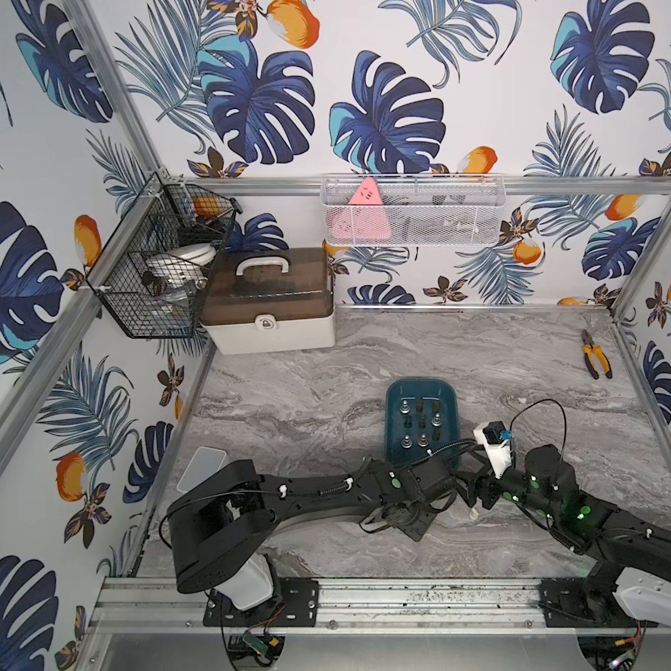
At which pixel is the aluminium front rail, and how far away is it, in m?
(485, 605), 0.772 m
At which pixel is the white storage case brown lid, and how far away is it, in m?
(264, 299), 1.041 m
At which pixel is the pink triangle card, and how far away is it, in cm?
(365, 209), 94.2 cm
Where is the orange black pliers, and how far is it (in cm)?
(591, 350), 113.2 cm
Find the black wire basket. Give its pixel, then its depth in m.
(150, 274), 0.860 m
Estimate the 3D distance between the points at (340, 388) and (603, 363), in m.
0.693
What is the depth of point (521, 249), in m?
1.115
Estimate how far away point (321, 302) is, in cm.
102.6
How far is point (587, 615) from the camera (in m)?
0.737
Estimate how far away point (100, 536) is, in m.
0.760
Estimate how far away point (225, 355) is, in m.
1.127
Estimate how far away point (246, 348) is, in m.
1.124
